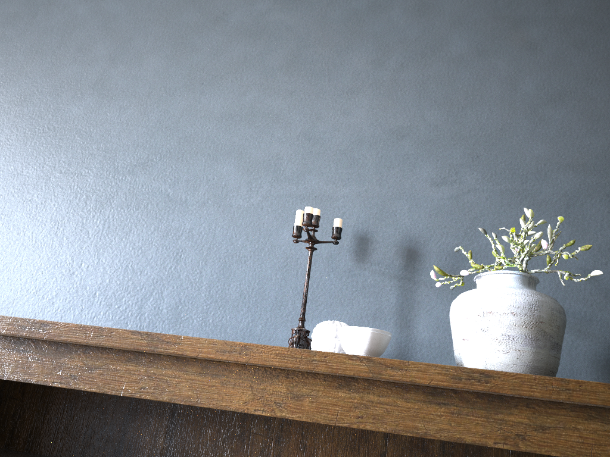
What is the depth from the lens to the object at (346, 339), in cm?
121.8
